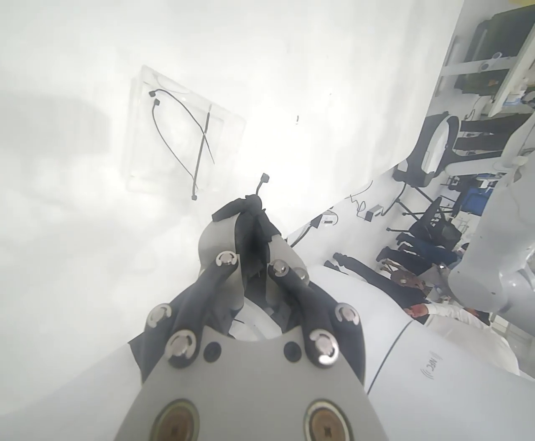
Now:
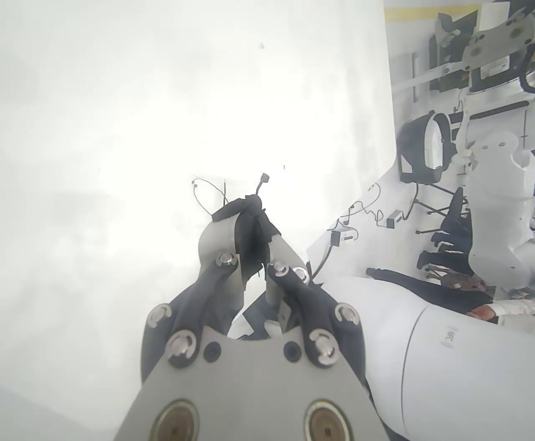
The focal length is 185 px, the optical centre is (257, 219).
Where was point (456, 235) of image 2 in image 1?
[419, 239]
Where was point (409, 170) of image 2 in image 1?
[404, 169]
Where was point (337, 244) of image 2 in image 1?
[315, 226]
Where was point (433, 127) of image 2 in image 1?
[443, 129]
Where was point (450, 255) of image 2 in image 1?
[407, 255]
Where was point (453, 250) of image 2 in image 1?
[410, 251]
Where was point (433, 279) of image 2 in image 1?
[385, 272]
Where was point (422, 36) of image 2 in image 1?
[473, 17]
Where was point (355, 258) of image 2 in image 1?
[328, 242]
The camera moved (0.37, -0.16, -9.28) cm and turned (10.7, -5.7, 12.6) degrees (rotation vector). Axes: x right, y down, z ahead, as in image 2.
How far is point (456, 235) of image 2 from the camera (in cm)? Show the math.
Same point in image 1: (419, 239)
Lens distortion: small
Corrected for the turn = (419, 239) rotated by (-10.7, 5.7, -12.6) degrees = (463, 235)
Parallax in x = 463 − 456 = 7 px, too small to triangulate
Estimated depth ≈ 282.1 cm
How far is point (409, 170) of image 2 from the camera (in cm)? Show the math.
Same point in image 1: (404, 169)
Lens distortion: small
Corrected for the turn = (404, 169) rotated by (-10.7, 5.7, -12.6) degrees = (416, 168)
Parallax in x = 416 − 409 = 7 px, too small to triangulate
Estimated depth ≈ 217.7 cm
